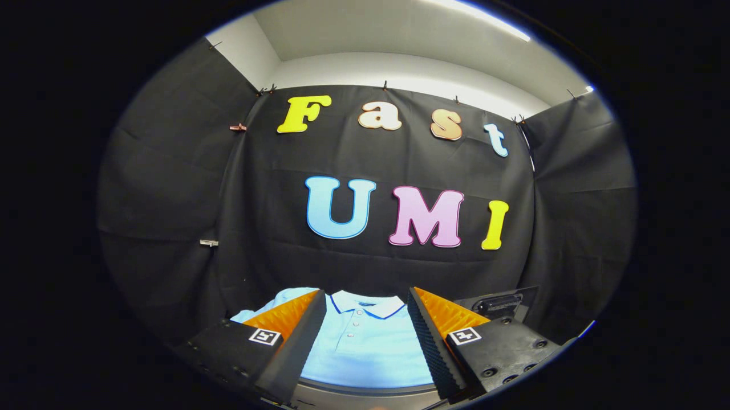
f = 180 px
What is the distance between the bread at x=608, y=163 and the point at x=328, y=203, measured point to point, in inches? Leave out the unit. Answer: No bread in this image
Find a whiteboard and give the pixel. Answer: Not in this picture
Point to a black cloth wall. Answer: x=370, y=267
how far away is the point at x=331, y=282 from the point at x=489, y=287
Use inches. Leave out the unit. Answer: 36.1
